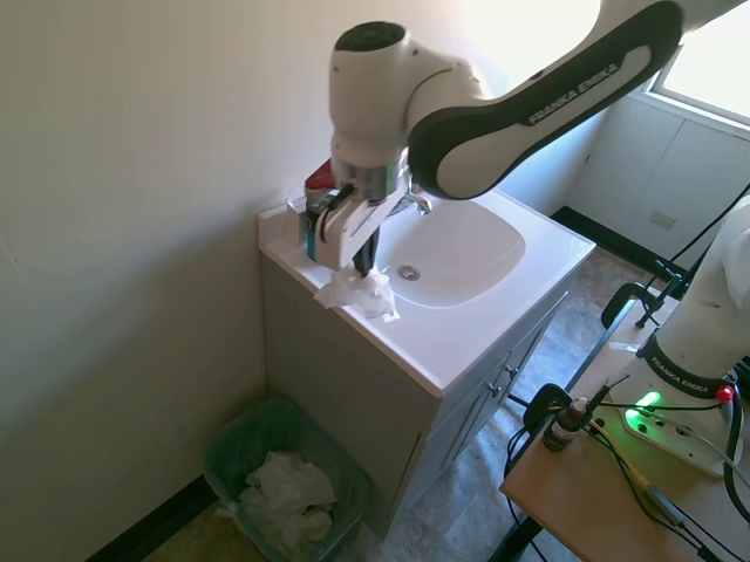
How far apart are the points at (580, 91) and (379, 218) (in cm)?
29.8
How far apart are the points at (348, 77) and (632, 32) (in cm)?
25.0
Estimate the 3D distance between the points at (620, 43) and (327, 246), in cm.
34.9
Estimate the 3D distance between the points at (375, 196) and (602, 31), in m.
0.276
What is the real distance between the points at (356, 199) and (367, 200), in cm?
1.6
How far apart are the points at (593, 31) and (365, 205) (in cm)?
29.1
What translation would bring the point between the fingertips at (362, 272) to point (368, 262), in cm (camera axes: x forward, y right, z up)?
-2.8, 1.0, 1.4
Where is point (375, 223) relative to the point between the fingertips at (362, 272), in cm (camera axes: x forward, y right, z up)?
-9.0, 2.0, 6.5
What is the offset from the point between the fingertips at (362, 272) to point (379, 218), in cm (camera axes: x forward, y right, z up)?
-8.5, 2.5, 7.2
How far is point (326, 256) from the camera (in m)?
0.564
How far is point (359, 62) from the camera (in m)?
0.442
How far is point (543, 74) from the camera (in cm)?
40.4
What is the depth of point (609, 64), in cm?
38.9
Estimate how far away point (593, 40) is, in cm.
39.0
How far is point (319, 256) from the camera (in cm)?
57.1
